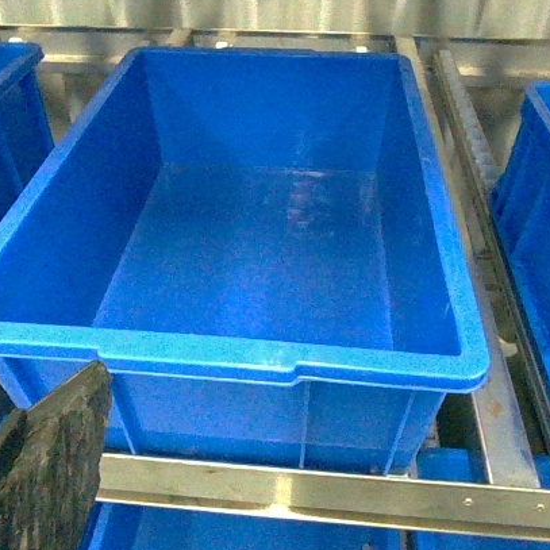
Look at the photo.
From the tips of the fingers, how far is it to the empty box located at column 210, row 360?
218 mm

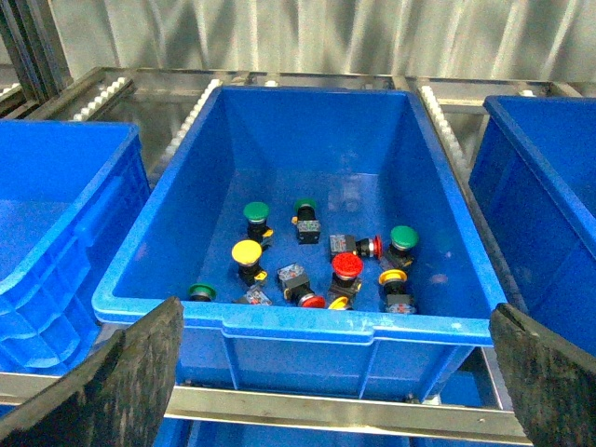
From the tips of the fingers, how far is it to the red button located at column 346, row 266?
391 mm

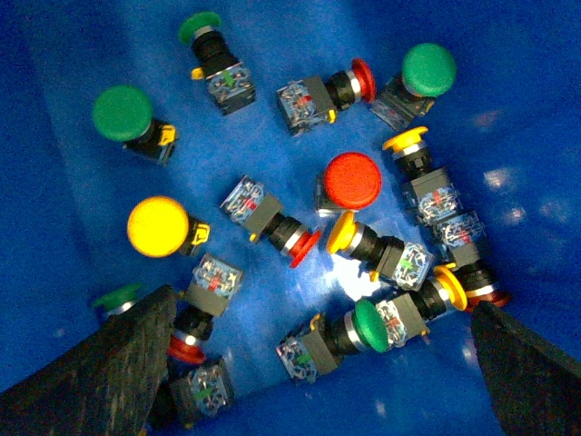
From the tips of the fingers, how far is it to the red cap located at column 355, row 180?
148 mm

